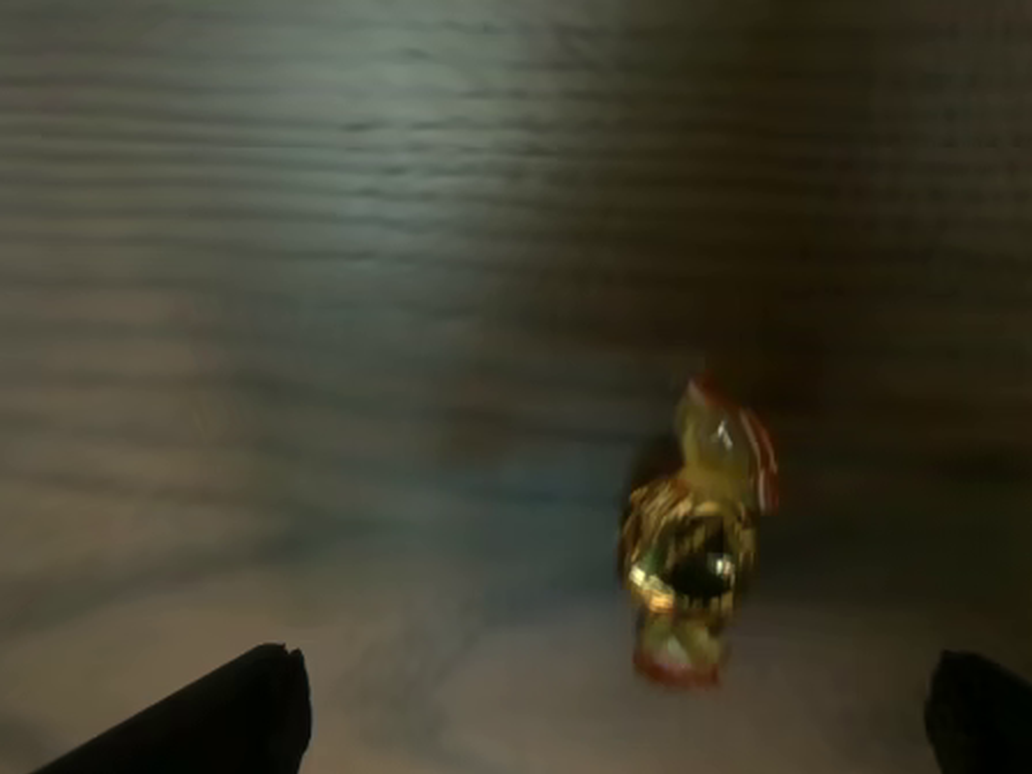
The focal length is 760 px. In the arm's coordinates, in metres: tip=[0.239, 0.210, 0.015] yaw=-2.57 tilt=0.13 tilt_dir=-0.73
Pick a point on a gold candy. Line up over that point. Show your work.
Gold candy: pixel (696, 542)
Going straight down, the gripper lands at: (634, 586)
Gap right in the image ≈ 0.009 m
Gap up in the image ≈ 0.008 m
Image right, in the arm's axes = (cos(yaw), sin(yaw)) = (cos(-2.57), sin(-2.57)) = (-0.841, -0.541)
Image up, in the arm's axes = (-sin(yaw), cos(yaw)) = (0.541, -0.841)
Move = gap right · image right + gap up · image up = 0.009 · (-0.841, -0.541) + 0.008 · (0.541, -0.841) = (-0.003, -0.012) m
New position = tip + move = (0.239, 0.210) + (-0.003, -0.012) = (0.236, 0.198) m
Length of the move = √((-0.003)² + (-0.012)²) = 0.012 m
Lined up to begin with (within 0.02 m)? 0.012 < 0.02, so yes
